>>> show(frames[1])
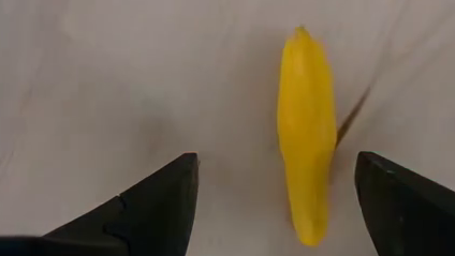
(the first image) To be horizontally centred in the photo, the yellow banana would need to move left.
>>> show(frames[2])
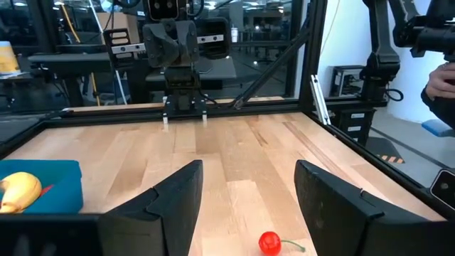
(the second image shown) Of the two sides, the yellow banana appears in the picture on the left.
